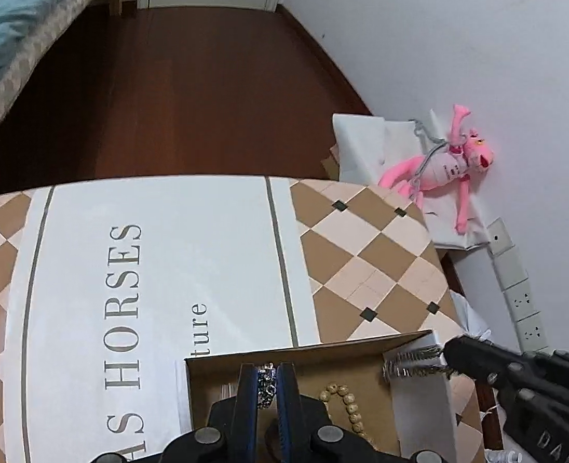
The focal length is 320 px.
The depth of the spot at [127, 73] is 1.114 metres.
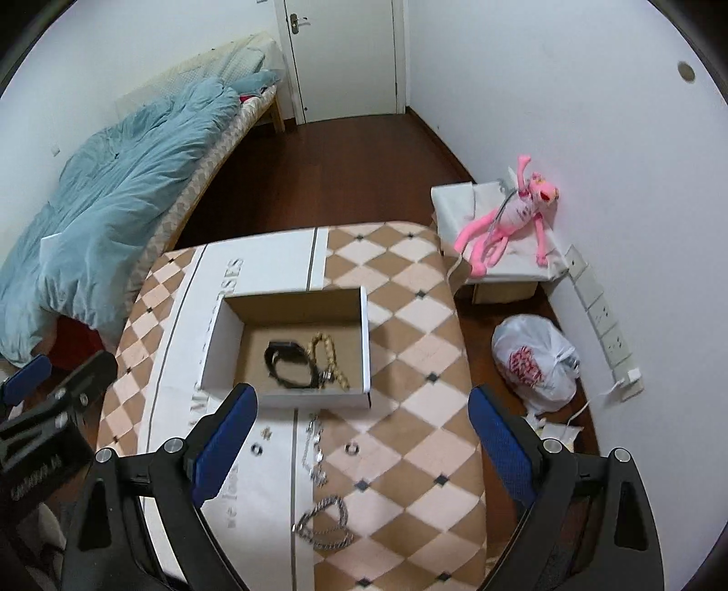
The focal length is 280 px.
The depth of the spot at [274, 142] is 1.795 metres.
